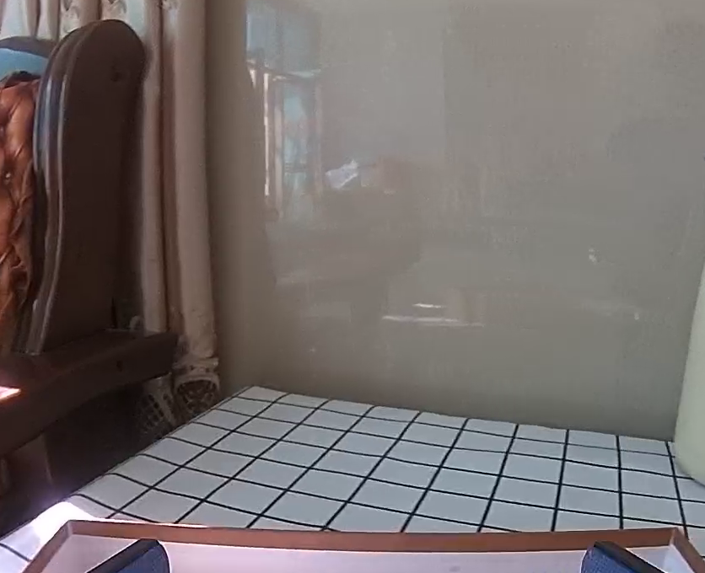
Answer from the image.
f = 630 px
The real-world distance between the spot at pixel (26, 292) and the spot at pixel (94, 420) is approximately 0.139 m.
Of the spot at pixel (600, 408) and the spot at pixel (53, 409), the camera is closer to the spot at pixel (53, 409).
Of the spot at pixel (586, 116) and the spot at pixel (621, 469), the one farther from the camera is the spot at pixel (586, 116).
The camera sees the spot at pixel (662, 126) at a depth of 0.510 m.
